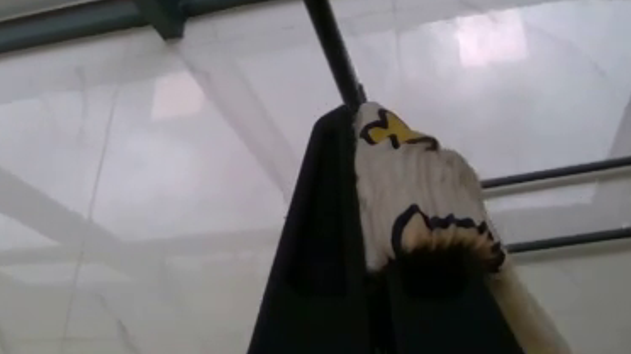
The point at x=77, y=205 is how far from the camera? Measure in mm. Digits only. 1336
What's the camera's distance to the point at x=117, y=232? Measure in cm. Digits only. 128.3
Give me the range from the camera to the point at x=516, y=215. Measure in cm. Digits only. 108.7
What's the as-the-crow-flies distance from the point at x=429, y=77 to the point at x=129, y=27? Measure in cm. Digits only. 83.5
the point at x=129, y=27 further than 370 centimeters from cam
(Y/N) N.
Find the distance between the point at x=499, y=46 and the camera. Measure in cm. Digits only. 123.0
